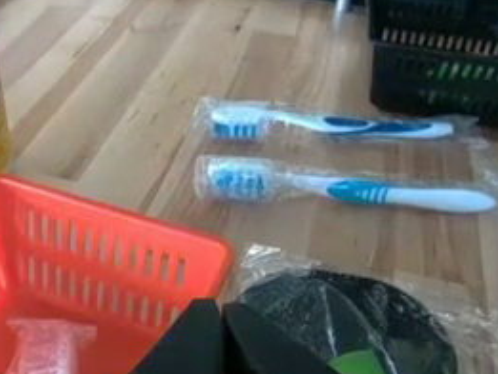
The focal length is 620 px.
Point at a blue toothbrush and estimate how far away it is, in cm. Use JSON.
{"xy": [237, 178], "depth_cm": 34.7}
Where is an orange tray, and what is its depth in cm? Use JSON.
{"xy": [33, 254], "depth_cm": 27.6}
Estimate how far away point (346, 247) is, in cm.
32.2
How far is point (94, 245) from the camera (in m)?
0.26
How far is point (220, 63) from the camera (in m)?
0.47
